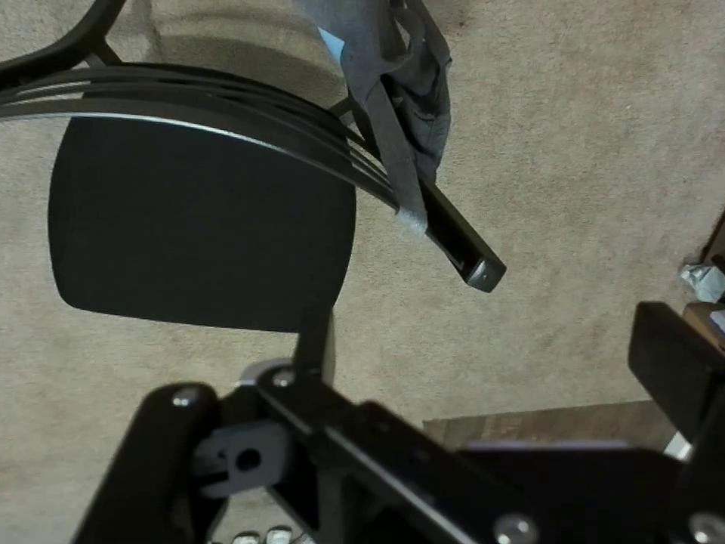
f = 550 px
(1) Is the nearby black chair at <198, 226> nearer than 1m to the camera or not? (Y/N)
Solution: Y.
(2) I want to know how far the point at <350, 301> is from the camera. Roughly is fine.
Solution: About 1.7m.
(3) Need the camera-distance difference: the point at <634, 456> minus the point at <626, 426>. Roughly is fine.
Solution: About -2.4m.
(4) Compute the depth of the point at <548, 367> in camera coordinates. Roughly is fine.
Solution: About 2.1m.
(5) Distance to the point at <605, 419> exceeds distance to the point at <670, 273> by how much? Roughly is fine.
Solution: About 0.6m.
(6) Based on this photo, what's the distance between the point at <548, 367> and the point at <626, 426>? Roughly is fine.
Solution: About 0.7m.
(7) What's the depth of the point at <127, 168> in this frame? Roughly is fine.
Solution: About 0.8m.
